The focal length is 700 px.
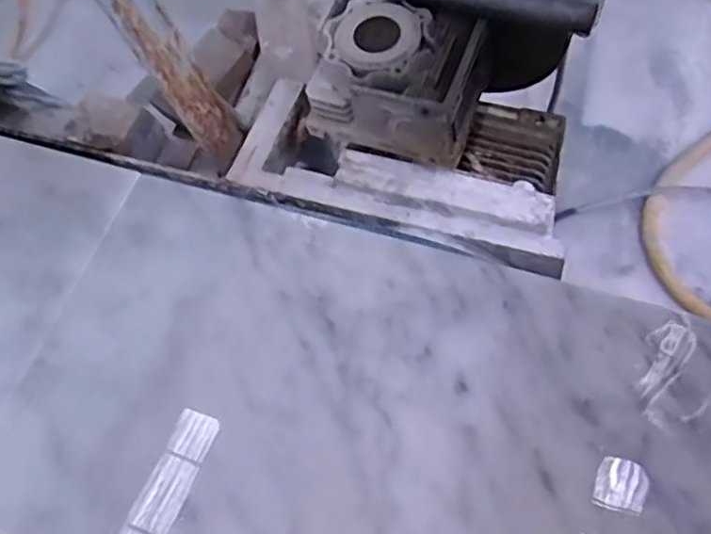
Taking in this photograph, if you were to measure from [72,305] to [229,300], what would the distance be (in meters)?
0.139

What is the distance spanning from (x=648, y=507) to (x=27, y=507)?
435 mm

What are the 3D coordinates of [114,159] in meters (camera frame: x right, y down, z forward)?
(-0.224, -0.102, 0.660)

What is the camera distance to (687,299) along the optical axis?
1281mm

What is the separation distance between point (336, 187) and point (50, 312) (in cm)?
26.7

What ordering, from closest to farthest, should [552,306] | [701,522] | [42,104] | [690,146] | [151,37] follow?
[701,522], [552,306], [151,37], [42,104], [690,146]

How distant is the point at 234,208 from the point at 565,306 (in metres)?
0.288

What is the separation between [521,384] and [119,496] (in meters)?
0.304

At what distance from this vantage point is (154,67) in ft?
1.942

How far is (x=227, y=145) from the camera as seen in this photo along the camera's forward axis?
2.379ft

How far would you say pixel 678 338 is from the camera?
47.7 centimetres

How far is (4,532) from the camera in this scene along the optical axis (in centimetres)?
52.8

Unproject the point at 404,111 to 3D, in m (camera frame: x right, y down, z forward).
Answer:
(0.040, -0.126, 0.553)

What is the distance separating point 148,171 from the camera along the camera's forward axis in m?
0.650

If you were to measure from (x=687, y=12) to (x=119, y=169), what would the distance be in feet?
4.664

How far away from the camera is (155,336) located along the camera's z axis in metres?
0.577

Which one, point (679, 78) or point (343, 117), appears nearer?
point (343, 117)

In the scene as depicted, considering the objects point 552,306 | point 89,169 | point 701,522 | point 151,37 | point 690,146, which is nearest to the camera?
point 701,522

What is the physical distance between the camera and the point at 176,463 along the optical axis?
0.532 meters

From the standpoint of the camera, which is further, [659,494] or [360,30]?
[360,30]

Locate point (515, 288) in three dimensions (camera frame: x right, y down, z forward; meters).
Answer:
(0.121, 0.015, 0.521)

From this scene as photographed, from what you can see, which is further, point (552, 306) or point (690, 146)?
point (690, 146)

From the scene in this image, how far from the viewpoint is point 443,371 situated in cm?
50.8
